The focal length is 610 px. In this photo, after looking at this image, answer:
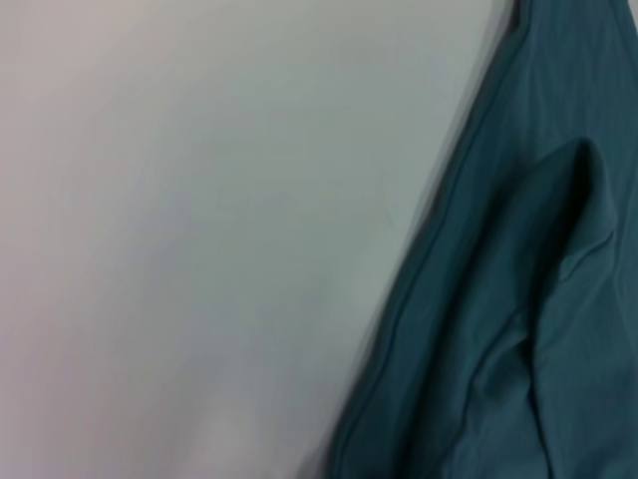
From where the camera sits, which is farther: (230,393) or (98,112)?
(230,393)

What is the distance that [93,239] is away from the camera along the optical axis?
133 mm

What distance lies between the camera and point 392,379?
20.5cm

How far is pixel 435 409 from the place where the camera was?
0.214 metres

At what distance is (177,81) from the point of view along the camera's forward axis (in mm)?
150

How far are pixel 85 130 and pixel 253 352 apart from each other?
72mm

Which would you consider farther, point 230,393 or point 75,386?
point 230,393

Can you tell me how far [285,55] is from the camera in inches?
7.02

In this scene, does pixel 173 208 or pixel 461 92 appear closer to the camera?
pixel 173 208

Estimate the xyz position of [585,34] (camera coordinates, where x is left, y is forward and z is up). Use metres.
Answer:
(-0.153, 0.344, 0.117)

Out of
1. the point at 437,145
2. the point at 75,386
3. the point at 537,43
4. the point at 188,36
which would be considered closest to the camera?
the point at 75,386

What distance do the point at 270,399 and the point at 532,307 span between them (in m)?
0.142

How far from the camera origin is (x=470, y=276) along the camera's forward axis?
23.7 cm

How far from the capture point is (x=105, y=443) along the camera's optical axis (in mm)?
134

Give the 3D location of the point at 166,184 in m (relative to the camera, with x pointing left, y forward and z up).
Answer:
(0.035, 0.147, 0.014)

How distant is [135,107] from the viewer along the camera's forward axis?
0.464ft

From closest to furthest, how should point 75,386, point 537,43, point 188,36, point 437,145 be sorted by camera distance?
point 75,386, point 188,36, point 437,145, point 537,43

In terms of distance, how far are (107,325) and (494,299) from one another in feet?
0.541

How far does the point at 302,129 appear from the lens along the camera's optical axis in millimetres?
183

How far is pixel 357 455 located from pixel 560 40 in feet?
0.791

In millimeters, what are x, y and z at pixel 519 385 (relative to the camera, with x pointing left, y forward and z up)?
(-89, 261, -61)

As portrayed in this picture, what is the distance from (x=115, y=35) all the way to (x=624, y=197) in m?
0.346

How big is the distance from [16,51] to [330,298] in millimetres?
109
